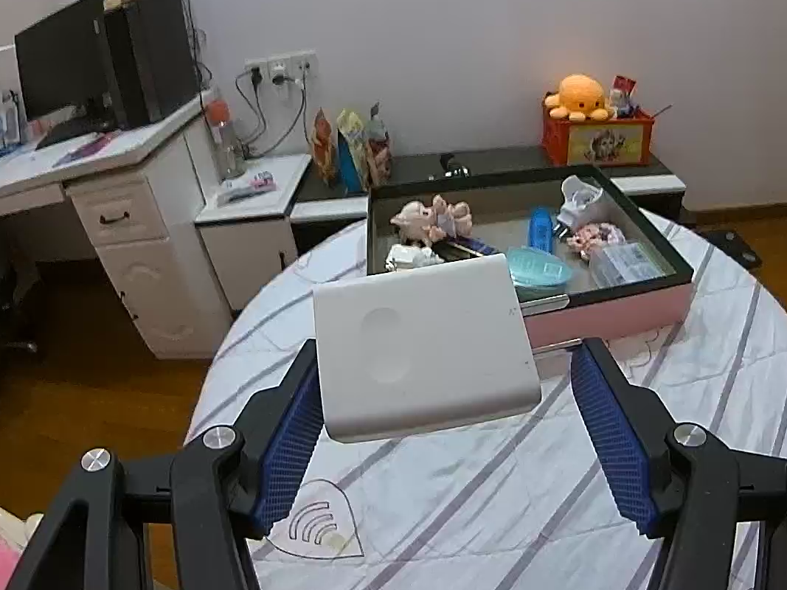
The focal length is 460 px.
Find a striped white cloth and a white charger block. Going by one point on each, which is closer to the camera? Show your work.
Striped white cloth: at (474, 563), depth ~ 21.8 cm
White charger block: at (421, 349), depth ~ 9.9 cm
Compare the depths: 9.9 < 21.8
Closer to the camera: white charger block
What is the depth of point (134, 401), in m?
1.12
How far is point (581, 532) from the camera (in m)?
0.23
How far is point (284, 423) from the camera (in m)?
0.08
